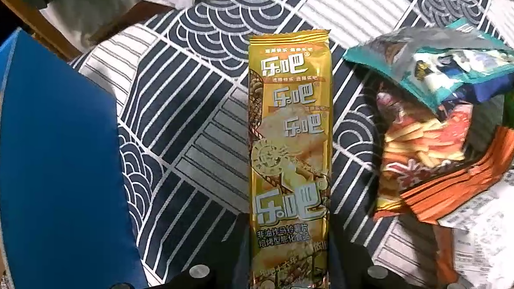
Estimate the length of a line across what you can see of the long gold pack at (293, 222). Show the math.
Actual size ≈ 3.3 cm
Opposite edges: (250, 222), (328, 222)
Apparent size = 328 - 250 = 78 px
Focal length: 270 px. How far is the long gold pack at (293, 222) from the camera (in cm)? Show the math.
Distance = focal length × actual size / apparent size = 270 × 3.3 / 78 = 11.4 cm
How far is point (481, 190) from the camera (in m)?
0.104
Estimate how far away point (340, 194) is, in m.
0.174
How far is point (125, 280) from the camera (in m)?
0.126
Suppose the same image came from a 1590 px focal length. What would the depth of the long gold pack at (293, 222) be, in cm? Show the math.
Distance = focal length × actual size / apparent size = 1590 × 3.3 / 78 = 67.3 cm
